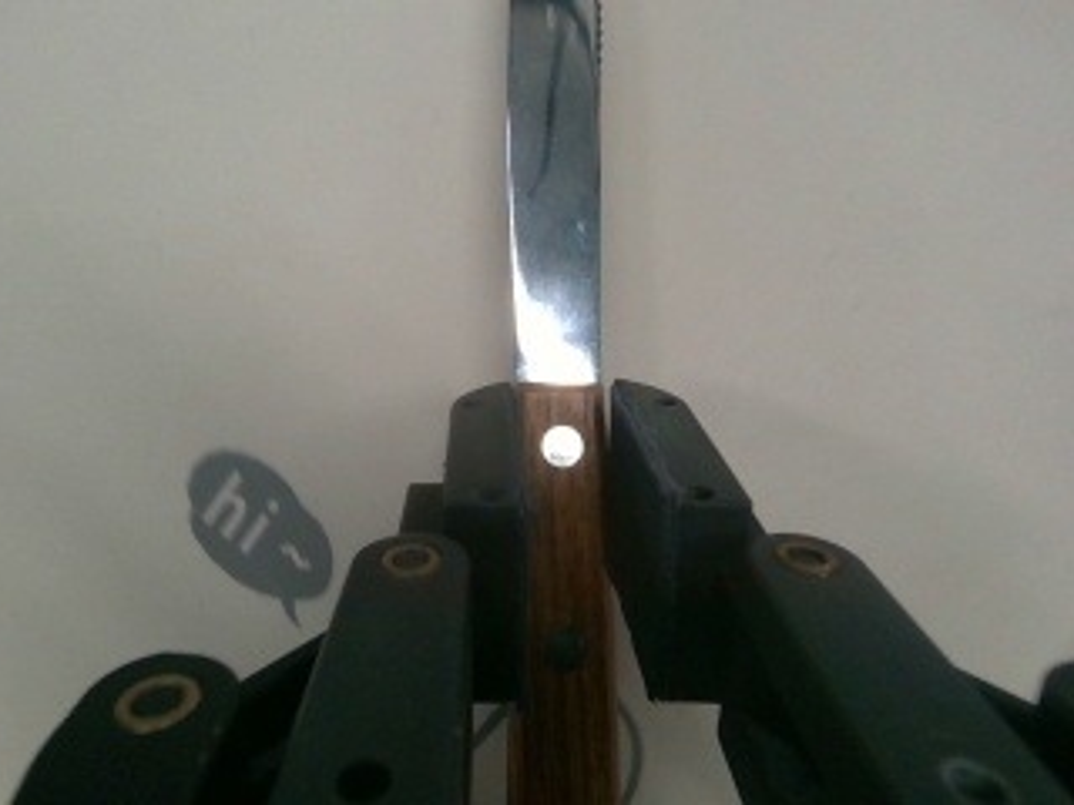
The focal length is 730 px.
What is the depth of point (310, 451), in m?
0.130
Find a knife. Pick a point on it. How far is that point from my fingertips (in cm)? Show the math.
Where the fingertips would meet: at (553, 444), depth ≈ 11.2 cm
Knife: at (562, 722), depth ≈ 8.6 cm
Forward = object depth - fingertip depth = 8.6 - 11.2 = -2.6 cm
Right of the fingertips ≈ -0.1 cm
Down from the fingertips ≈ 3.1 cm
Total distance = √(forward² + right² + down²) = √((-2.6)² + (-0.1)² + 3.1²) = 4.0 cm
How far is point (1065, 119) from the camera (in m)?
0.121
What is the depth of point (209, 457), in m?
0.132
